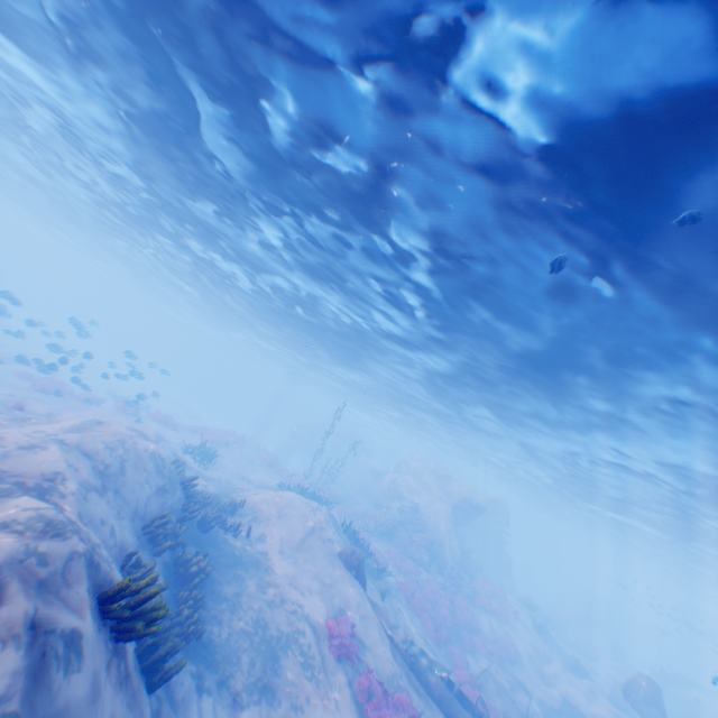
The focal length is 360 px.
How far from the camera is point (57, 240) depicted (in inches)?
2202

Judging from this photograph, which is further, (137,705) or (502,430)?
(502,430)

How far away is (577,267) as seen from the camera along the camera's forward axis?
349 inches

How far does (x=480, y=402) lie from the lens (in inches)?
881

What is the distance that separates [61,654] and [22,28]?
17363mm

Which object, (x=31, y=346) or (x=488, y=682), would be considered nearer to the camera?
(x=488, y=682)

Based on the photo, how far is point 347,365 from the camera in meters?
32.1

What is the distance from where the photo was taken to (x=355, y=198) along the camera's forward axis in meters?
10.7

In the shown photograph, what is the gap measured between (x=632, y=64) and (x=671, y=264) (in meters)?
4.24

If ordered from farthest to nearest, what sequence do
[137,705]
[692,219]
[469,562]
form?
[469,562] > [692,219] > [137,705]

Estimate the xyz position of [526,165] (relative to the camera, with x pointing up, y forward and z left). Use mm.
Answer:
(3864, 7168, -3349)

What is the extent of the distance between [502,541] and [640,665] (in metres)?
31.6

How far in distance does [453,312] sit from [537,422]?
10.7 meters

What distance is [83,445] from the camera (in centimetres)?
999

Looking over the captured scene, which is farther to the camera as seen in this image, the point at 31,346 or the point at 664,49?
the point at 31,346

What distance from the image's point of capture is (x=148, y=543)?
384 inches

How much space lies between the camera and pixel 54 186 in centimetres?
2728

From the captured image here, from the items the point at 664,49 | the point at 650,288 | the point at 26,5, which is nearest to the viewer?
the point at 664,49

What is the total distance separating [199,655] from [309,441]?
41.2 m

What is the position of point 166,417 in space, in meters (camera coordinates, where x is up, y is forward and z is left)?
(-4.50, 27.45, 14.71)

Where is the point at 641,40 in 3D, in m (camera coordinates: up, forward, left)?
(4.27, 4.82, -3.79)

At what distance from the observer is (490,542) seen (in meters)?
38.3

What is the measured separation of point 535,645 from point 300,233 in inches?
1218
